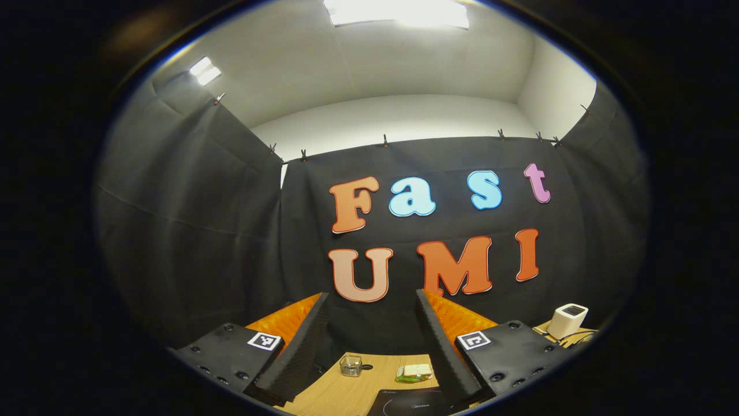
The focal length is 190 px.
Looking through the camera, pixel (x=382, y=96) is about 1449 millimetres away.
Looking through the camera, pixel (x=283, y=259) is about 743 millimetres away.
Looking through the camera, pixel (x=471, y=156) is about 675 millimetres away.
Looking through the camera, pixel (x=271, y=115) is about 1563 millimetres away.
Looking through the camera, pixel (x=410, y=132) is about 1308 millimetres away.
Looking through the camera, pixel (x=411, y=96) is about 1391 millimetres away.
